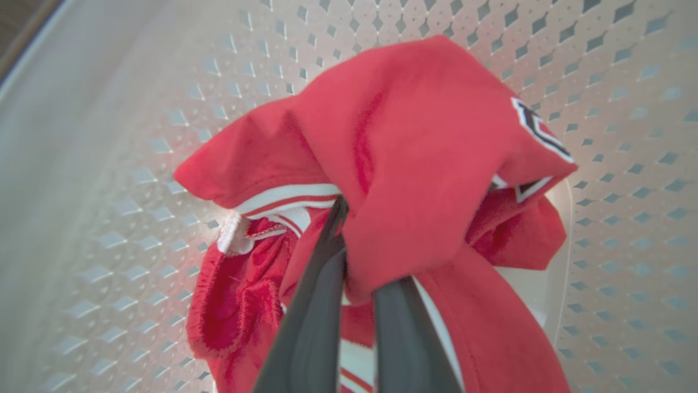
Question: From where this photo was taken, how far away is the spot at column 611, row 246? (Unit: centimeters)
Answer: ~14.3 cm

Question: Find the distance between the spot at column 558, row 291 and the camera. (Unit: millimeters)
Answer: ~164 mm

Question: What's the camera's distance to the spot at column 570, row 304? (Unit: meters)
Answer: ~0.156 m

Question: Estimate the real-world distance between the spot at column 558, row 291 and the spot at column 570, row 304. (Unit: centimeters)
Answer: ~1.0 cm

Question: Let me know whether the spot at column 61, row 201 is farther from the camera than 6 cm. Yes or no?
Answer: yes

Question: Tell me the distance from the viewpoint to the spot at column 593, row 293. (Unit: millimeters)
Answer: ~146 mm

